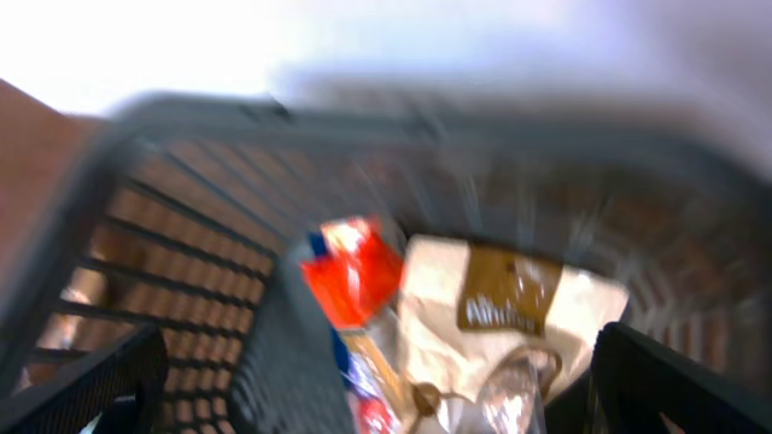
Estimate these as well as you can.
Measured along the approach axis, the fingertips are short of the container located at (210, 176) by twenty-six centimetres.
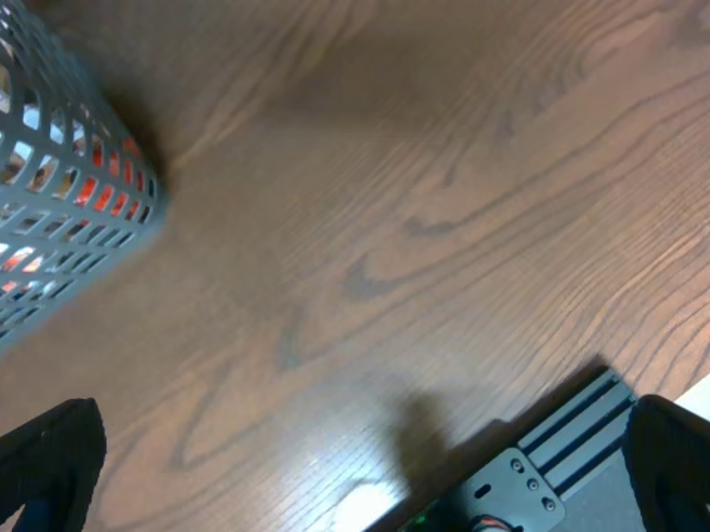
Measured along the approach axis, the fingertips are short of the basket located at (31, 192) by twenty-one centimetres.
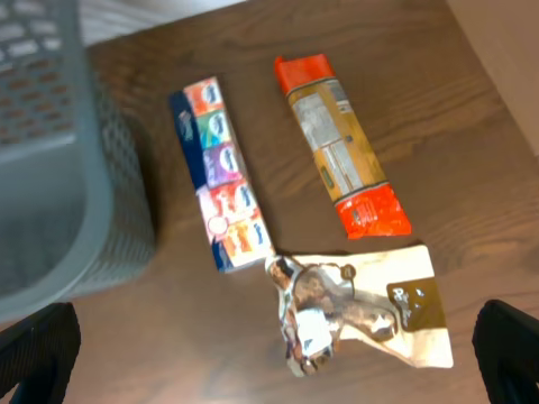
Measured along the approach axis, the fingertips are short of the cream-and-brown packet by thirty-two centimetres.
